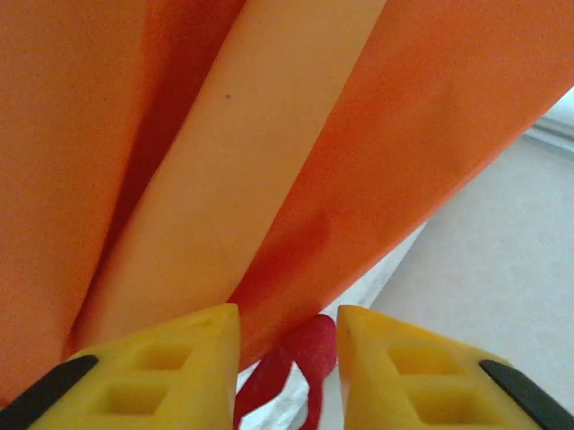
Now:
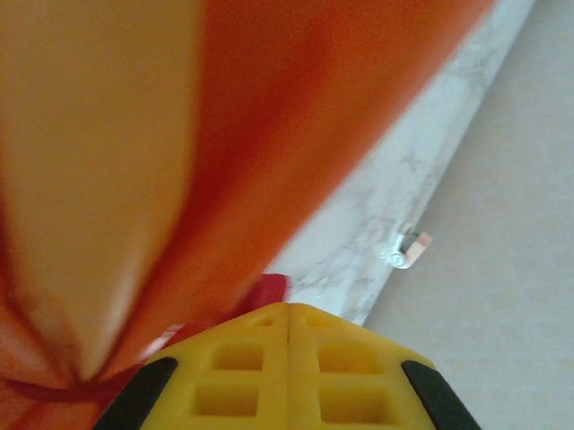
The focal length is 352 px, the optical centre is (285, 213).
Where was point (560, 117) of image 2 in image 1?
[486, 249]
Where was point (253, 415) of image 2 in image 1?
on the gripper
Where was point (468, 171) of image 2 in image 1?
[410, 280]
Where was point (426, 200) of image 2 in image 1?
[371, 301]
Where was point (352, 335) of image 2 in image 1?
on the gripper
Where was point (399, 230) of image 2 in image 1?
hidden
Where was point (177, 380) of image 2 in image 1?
on the gripper
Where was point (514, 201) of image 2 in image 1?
[445, 314]
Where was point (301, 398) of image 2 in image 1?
on the gripper
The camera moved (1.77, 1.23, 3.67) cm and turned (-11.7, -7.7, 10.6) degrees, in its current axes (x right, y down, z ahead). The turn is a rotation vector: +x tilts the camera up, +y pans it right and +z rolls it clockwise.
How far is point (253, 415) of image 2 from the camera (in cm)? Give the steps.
Match in image 1: it moves with the camera, so can't triangulate
Estimated depth ≈ 5.8 cm
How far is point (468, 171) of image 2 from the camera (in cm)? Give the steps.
Match in image 1: (410, 280)
Lens distortion: small
With the camera's turn undone = (410, 280) rotated by (11.7, 7.7, -10.6) degrees = (469, 180)
Disparity in y = 180 - 171 = 9 px, too small to triangulate
Estimated depth ≈ 54.6 cm
